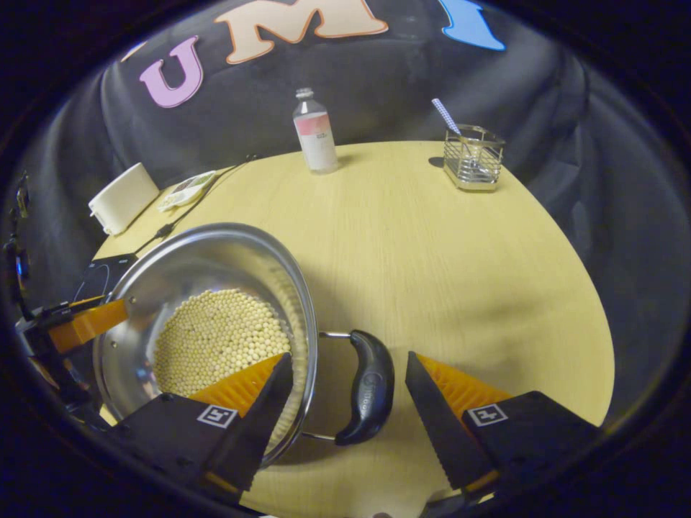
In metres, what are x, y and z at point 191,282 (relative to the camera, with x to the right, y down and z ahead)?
(-0.180, 0.030, 0.228)

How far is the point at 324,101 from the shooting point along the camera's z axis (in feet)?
1.410

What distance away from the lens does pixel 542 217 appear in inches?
10.34

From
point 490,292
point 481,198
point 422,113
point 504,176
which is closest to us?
point 490,292

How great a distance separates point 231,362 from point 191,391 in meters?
0.067

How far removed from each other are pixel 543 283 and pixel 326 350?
0.254 m

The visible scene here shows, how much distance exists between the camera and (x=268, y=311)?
0.710 feet

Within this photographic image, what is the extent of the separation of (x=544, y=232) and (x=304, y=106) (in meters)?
0.444

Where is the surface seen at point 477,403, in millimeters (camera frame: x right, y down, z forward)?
(59, 74, 72)

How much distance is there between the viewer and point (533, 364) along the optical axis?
140 mm

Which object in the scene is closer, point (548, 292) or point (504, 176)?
point (548, 292)

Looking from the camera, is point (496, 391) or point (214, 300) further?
point (214, 300)

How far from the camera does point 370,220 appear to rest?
305 mm

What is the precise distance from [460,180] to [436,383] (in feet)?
1.088

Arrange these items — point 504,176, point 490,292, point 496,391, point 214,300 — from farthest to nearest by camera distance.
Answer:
point 504,176, point 214,300, point 490,292, point 496,391

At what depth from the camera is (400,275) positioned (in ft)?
0.781

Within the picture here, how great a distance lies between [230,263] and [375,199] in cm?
22.7

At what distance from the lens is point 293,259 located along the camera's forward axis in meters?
0.158

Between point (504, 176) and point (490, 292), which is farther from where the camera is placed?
point (504, 176)

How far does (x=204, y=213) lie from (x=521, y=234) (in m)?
0.550

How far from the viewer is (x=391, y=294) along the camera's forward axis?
22.3 cm

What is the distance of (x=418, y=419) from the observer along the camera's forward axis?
0.443 ft

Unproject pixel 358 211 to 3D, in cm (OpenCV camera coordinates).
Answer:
(1.8, -7.7, 32.2)
